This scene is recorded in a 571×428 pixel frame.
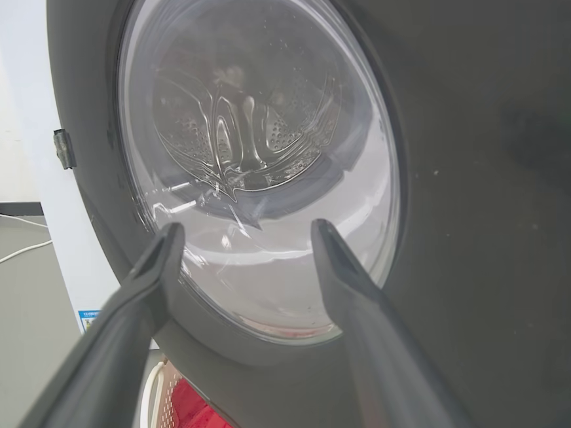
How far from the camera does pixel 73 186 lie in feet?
1.341

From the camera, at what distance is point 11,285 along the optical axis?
0.738m

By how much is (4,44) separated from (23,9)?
0.046m

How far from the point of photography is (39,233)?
0.921 metres

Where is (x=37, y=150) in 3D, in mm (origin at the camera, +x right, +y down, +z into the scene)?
(-314, -80, 378)

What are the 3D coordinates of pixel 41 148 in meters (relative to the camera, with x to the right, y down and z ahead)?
(-0.308, -0.082, 0.377)

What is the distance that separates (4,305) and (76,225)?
0.471 m

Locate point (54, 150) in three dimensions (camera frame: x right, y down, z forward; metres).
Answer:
(-0.292, -0.080, 0.380)

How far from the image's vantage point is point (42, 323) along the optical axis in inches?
25.80

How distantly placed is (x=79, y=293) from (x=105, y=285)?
4.7cm

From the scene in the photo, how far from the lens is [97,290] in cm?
50.7

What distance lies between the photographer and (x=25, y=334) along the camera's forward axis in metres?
0.628

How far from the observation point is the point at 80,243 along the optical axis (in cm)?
45.8

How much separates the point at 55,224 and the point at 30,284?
18.40 inches

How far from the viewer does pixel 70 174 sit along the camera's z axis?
398 millimetres

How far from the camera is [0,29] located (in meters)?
0.312
